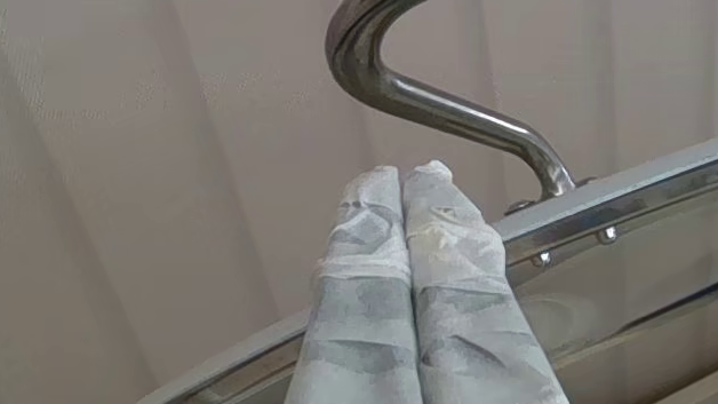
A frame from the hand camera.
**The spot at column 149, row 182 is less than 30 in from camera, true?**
Yes

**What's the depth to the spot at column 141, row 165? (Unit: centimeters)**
33.8 cm from the camera.

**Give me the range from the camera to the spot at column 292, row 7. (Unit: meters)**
About 0.336 m.

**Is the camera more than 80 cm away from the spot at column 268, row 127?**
No

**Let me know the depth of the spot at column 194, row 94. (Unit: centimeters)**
33.4 cm.

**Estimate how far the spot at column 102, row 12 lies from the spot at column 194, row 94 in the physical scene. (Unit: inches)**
About 2.0 in.

